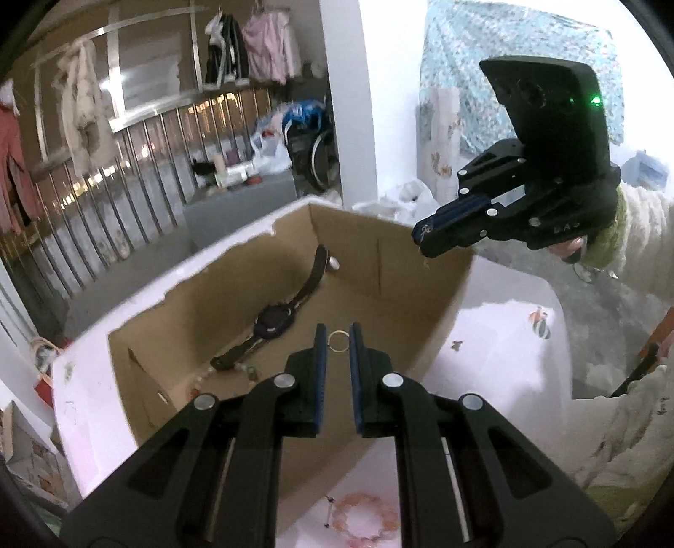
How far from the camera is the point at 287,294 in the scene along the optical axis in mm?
356

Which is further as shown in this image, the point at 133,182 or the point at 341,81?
the point at 133,182

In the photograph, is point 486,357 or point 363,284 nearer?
point 486,357

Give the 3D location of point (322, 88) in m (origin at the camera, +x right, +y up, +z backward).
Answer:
(-0.138, 1.429, -1.691)

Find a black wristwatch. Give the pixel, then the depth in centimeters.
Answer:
(274,325), 30.6 centimeters

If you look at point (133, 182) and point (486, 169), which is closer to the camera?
point (486, 169)

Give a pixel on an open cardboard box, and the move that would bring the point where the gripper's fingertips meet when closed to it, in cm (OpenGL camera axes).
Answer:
(405, 294), offset (8.1, 0.3, -18.3)

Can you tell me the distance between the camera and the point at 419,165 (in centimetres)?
159.9

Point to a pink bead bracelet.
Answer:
(365,517)

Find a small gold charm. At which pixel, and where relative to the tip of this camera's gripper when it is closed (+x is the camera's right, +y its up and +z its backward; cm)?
(456,345), offset (13.3, -5.2, -13.4)

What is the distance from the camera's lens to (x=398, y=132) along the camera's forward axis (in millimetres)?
1352

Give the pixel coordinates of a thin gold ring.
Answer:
[338, 341]

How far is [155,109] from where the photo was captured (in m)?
1.33

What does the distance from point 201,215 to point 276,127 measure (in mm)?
849

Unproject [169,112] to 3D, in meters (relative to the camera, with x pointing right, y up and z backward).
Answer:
(-1.343, 1.230, -1.434)

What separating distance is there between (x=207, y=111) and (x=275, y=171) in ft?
4.08

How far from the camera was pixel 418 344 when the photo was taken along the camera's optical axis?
272 millimetres

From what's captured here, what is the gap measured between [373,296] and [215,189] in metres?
1.12

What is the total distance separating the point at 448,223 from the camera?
0.15 metres

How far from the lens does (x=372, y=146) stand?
1.26 m

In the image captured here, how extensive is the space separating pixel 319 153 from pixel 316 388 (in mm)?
1807

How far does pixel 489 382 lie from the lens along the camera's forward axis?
218mm
